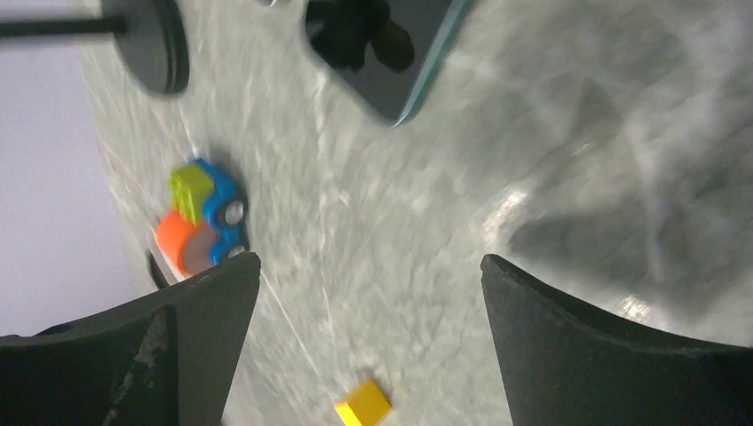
Prompt: depth from camera for the small toy car seen at (200, 232)
Response: The photo places the small toy car seen at (200, 232) at a depth of 0.294 m.

Prompt: whats the distance to the yellow cube seen at (361, 410) from the gripper fingers
Response: The Euclidean distance from the gripper fingertips to the yellow cube seen at (361, 410) is 0.161 m.

Prompt: What's the distance from the claw tips to the phone seen at (380, 40)?
Response: Measured from the fingertips, the phone seen at (380, 40) is 0.087 m away.

Prompt: Which way is the small toy car seen at (200, 232) from the gripper, left or right?
Response: The small toy car seen at (200, 232) is positioned to the gripper's left.

